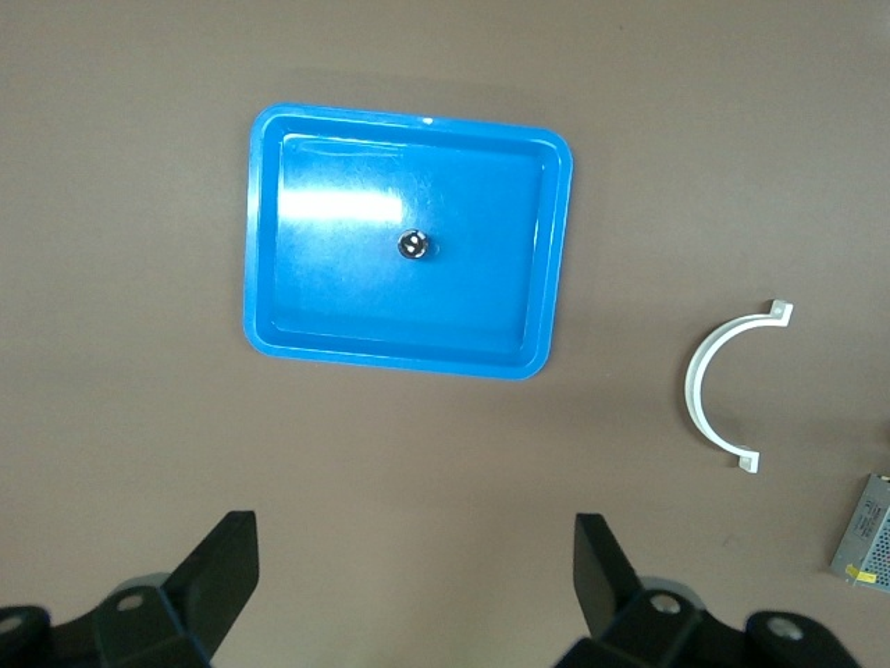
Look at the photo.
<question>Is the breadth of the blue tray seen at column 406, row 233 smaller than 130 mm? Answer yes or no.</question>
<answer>No.</answer>
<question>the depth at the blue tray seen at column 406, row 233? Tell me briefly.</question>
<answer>I'd say 548 mm.</answer>
